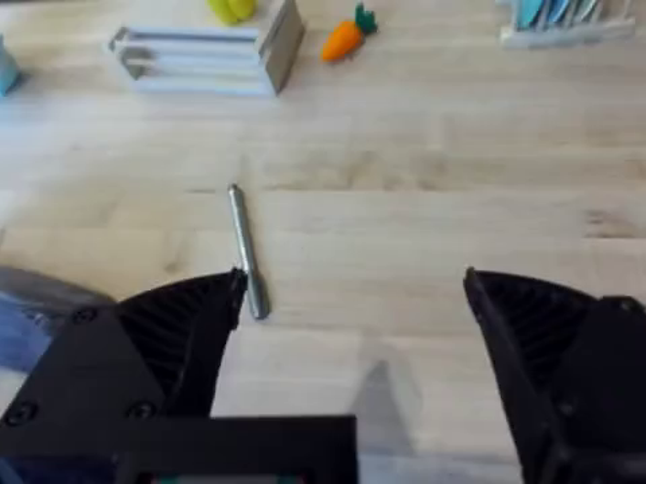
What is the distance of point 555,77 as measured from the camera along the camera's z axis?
472 millimetres

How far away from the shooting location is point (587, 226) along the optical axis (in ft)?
1.30

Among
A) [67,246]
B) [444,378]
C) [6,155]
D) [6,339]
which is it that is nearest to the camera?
[444,378]

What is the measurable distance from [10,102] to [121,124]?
171 millimetres

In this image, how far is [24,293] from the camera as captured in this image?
394mm

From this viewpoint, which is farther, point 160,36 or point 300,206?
point 160,36

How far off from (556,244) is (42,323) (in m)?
0.41

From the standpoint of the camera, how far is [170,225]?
490 mm

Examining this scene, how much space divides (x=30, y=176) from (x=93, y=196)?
0.09 metres

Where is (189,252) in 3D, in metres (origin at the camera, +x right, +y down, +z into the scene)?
(-0.126, 0.009, 0.472)

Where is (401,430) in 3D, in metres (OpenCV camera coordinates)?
(0.059, 0.141, 0.366)

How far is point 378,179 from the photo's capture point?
0.46m

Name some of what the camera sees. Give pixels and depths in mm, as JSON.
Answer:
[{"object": "pen", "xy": [246, 256], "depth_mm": 449}]

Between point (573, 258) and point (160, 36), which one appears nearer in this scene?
point (573, 258)

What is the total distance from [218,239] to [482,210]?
0.24 metres

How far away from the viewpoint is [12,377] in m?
0.46

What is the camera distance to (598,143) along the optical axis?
429 millimetres

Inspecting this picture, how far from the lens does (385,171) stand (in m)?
0.46
